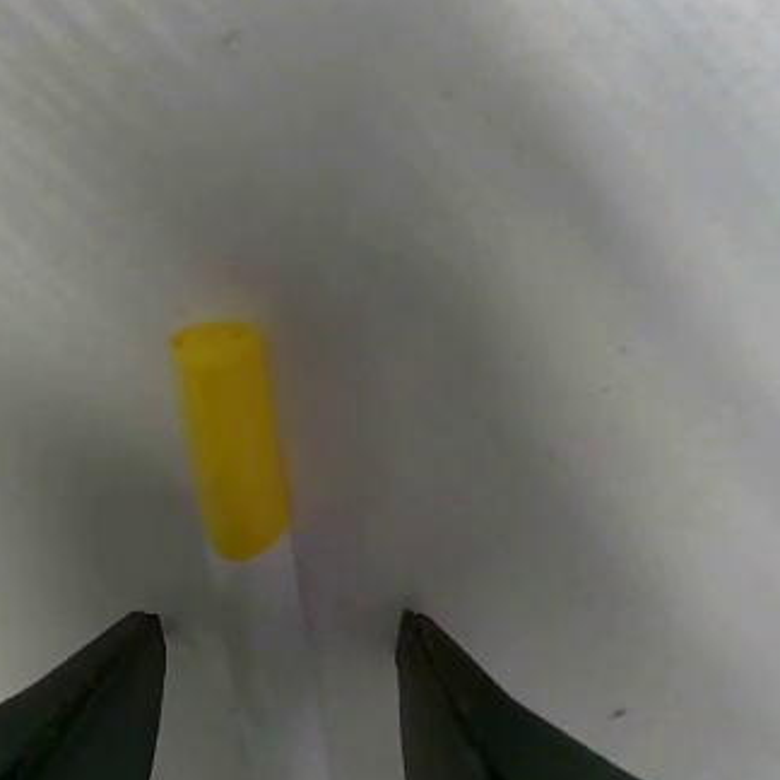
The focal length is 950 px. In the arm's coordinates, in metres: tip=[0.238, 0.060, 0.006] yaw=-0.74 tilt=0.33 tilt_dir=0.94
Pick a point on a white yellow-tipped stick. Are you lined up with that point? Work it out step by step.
White yellow-tipped stick: at (217, 357)
Spot straight below the gripper: (278, 634)
Offset right in the image: about -0.007 m
Offset up in the image: about 0.048 m
Image right, in the arm's axes = (cos(yaw), sin(yaw)) = (cos(-0.74), sin(-0.74)) = (0.738, -0.674)
Image up, in the arm's axes = (-sin(yaw), cos(yaw)) = (0.674, 0.738)
Move = offset right * image right + offset up * image up = -0.007 * (0.738, -0.674) + 0.048 * (0.674, 0.738) = (0.027, 0.040) m
Goal = tip + move = (0.238, 0.060) + (0.027, 0.040) = (0.265, 0.100) m
Distance to move = sqrt(0.027^2 + 0.040^2) = 0.048 m
Lined up (within 0.02 m)? 0.048 >= 0.02, so no
